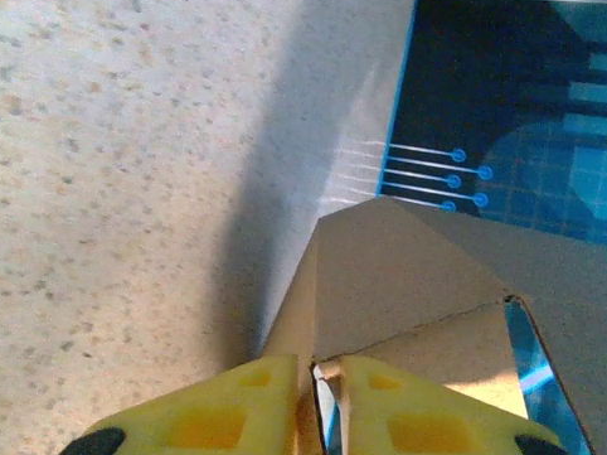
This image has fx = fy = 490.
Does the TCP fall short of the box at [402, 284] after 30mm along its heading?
yes
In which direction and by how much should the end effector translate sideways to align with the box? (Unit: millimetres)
23mm right
